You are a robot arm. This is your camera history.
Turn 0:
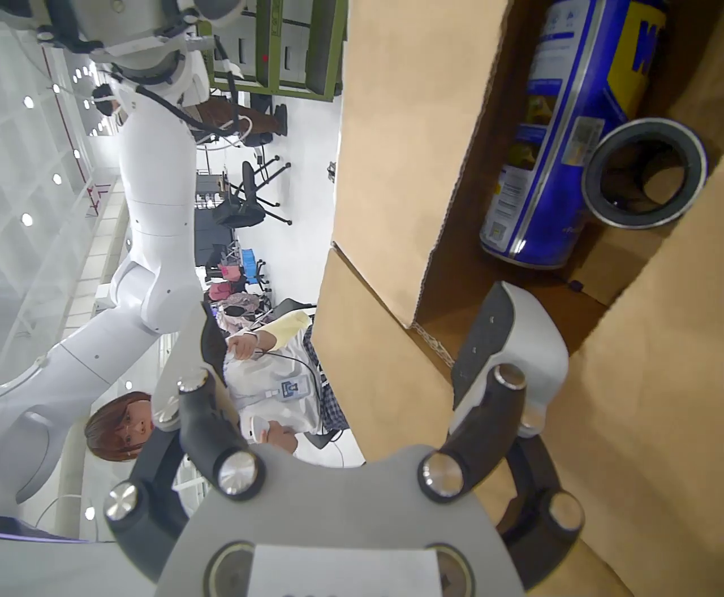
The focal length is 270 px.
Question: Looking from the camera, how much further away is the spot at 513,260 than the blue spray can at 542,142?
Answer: 36 mm

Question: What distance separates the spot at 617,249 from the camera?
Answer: 173 mm

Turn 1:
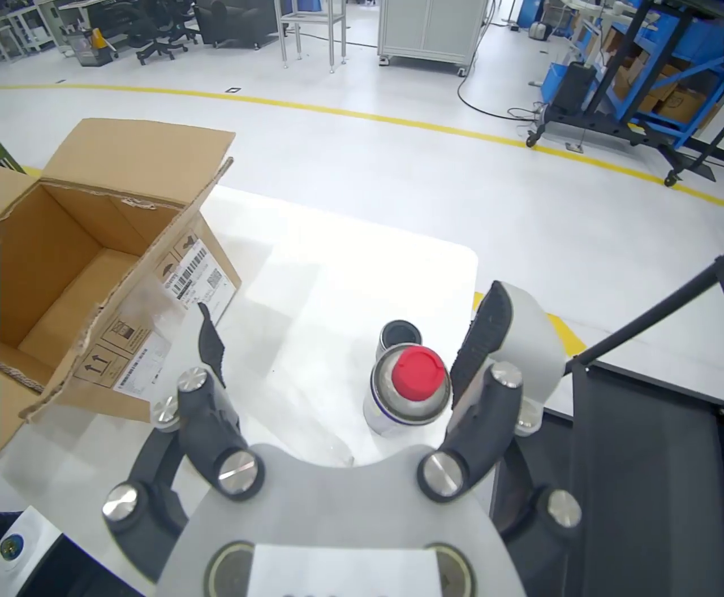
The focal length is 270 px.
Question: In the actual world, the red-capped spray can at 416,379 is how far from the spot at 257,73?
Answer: 3699 mm

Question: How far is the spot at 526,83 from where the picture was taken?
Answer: 2542 mm

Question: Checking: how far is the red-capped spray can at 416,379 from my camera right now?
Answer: 185 mm

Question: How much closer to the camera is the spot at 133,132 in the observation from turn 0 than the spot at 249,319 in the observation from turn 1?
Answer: 146 mm

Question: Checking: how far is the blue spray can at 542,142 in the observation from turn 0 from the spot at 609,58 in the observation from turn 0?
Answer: 48 mm

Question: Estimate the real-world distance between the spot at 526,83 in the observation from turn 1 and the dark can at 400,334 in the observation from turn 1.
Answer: 3549 mm

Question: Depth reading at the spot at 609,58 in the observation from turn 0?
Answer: 114 mm

